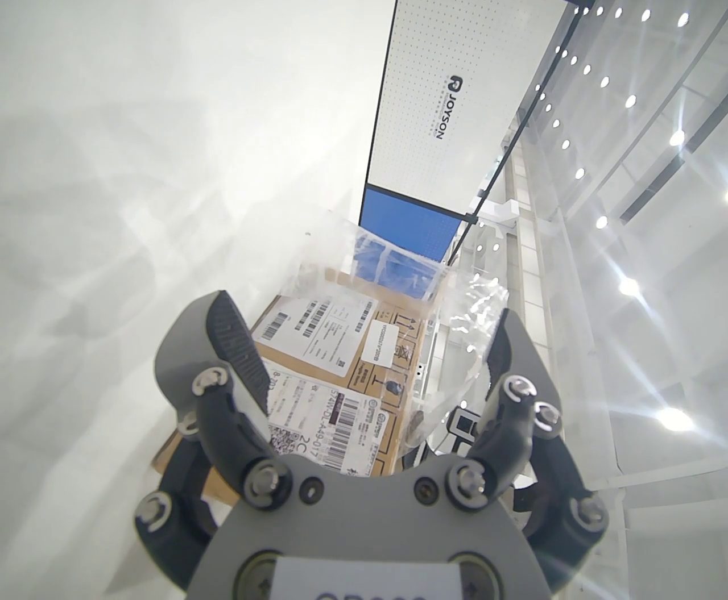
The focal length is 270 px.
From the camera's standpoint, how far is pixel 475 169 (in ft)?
6.828

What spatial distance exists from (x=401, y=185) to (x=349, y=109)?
2.240 m

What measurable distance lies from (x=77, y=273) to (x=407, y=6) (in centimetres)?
228.7

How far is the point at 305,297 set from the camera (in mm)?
286

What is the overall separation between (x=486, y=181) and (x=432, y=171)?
0.432m

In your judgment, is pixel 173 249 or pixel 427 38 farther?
pixel 427 38

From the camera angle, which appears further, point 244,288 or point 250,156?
point 244,288

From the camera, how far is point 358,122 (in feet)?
1.082

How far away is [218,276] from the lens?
0.181 meters

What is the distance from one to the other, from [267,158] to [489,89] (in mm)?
2141

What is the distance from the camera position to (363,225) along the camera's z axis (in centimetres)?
279.8

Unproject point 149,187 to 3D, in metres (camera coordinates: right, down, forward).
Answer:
(-0.097, -0.049, 0.113)

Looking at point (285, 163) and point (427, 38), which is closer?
point (285, 163)

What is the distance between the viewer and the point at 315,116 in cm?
22.7

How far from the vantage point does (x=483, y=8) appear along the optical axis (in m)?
1.417

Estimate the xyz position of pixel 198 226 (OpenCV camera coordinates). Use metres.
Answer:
(-0.097, -0.041, 0.148)

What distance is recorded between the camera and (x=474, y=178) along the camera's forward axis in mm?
2132
